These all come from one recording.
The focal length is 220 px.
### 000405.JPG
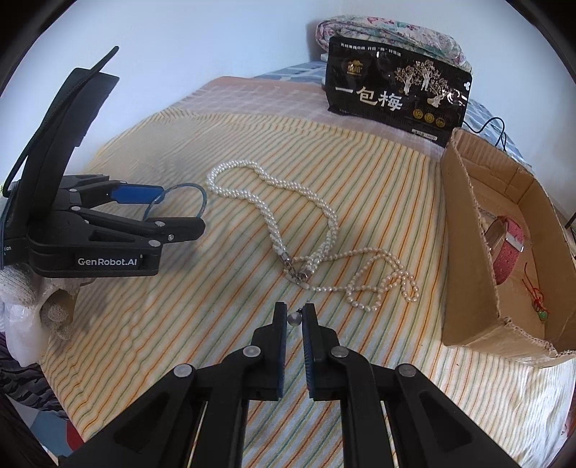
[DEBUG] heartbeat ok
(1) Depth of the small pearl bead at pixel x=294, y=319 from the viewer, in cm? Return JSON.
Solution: {"answer_cm": 12.3}
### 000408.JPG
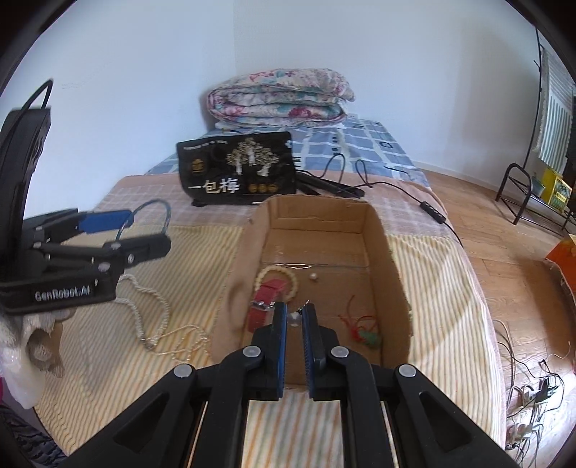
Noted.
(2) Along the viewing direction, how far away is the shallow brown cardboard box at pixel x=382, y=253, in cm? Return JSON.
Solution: {"answer_cm": 26.4}
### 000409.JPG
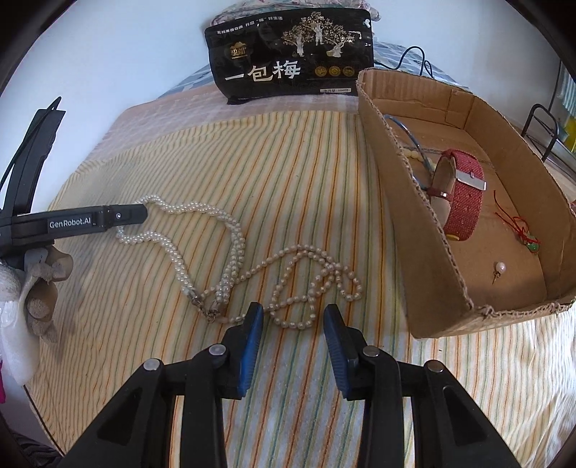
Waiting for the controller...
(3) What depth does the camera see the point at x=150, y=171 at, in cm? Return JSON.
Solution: {"answer_cm": 22.0}
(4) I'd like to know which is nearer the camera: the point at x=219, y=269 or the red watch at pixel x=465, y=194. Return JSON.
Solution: {"answer": "red watch at pixel x=465, y=194"}
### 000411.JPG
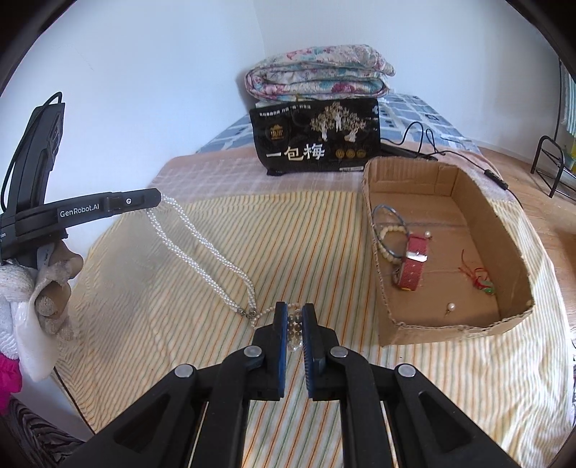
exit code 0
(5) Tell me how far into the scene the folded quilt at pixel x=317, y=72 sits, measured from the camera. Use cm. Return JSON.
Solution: {"answer_cm": 81.0}
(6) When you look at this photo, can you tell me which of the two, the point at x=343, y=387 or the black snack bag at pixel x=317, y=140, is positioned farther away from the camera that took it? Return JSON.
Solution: {"answer": "black snack bag at pixel x=317, y=140"}
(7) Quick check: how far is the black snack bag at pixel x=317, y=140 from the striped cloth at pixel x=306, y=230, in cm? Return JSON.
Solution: {"answer_cm": 18.6}
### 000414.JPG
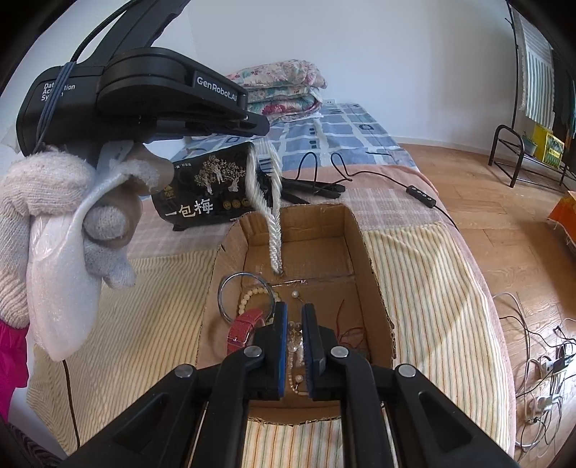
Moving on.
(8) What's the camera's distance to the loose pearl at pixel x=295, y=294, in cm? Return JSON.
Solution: {"answer_cm": 27.9}
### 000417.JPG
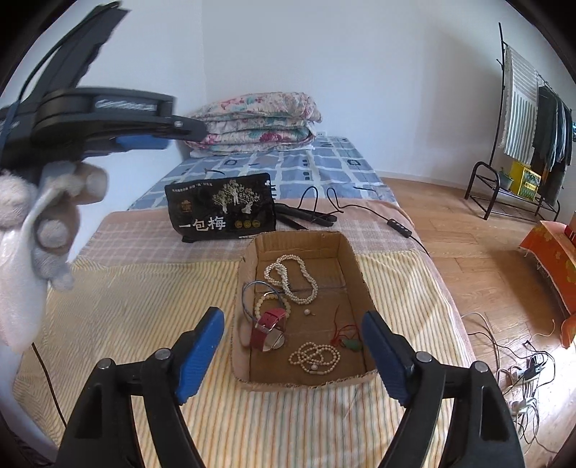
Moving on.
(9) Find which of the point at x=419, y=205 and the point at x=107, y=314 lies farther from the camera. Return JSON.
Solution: {"answer": "point at x=419, y=205"}
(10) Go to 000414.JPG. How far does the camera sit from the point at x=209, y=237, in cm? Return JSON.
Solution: {"answer_cm": 39.6}
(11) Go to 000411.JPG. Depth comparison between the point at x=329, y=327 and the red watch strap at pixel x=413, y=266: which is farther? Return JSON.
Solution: {"answer": "point at x=329, y=327"}
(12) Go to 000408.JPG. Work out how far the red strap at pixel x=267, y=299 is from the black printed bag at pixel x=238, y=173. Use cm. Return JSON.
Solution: {"answer_cm": 28.4}
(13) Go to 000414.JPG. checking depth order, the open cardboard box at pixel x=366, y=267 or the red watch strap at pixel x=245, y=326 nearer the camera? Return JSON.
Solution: {"answer": "red watch strap"}
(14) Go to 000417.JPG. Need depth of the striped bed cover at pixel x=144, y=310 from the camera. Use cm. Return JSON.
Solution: {"answer_cm": 33.5}
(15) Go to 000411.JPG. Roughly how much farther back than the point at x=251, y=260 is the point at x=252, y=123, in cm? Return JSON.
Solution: {"answer_cm": 7.8}
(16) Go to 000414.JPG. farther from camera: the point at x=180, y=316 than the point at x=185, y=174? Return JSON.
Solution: {"answer": false}
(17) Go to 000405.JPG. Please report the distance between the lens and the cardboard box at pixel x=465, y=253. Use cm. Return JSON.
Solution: {"answer_cm": 12.2}
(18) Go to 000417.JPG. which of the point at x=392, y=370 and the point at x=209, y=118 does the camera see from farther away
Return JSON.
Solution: {"answer": "point at x=209, y=118"}
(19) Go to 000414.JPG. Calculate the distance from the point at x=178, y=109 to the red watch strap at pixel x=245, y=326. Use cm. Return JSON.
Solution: {"answer_cm": 18.1}
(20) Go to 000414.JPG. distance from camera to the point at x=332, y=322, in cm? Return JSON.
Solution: {"answer_cm": 24.8}
